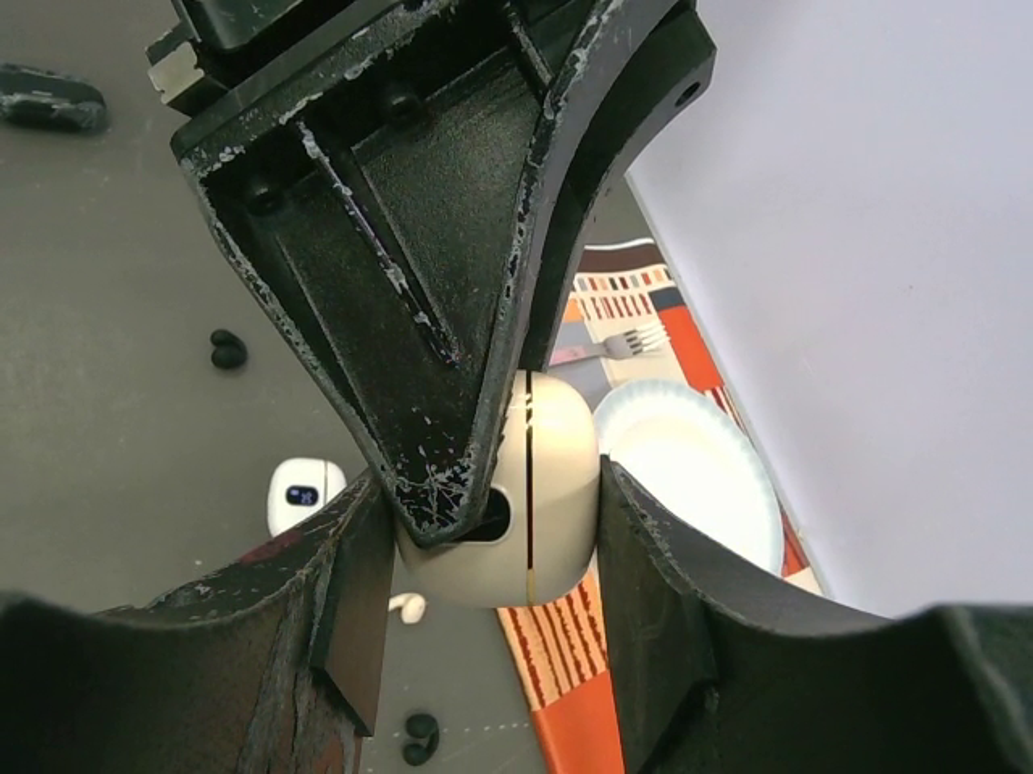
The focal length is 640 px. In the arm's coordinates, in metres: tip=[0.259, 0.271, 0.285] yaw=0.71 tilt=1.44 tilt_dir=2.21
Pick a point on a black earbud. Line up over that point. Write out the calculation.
Black earbud: pixel (422, 726)
Going straight down, the gripper lands at: (500, 478)
Offset right in the picture ≈ 0.099 m, after correcting for the viewing angle (in raw pixels, the point is left of the landing spot)
Offset up in the picture ≈ -0.038 m
Picture right, in the arm's axes = (cos(yaw), sin(yaw)) = (cos(0.71), sin(0.71)) = (0.758, 0.652)
Picture up, in the arm's axes = (-sin(yaw), cos(yaw)) = (-0.652, 0.758)
Move = offset right × picture right + offset up × picture up = 0.099 × (0.758, 0.652) + (-0.038) × (-0.652, 0.758) = (0.100, 0.036) m
Goal = tip + move = (0.259, 0.271) + (0.100, 0.036) = (0.359, 0.307) m
Distance to move = √(0.100² + 0.036²) = 0.106 m
Already lined up (within 0.02 m)? 0.106 ≥ 0.02, so no
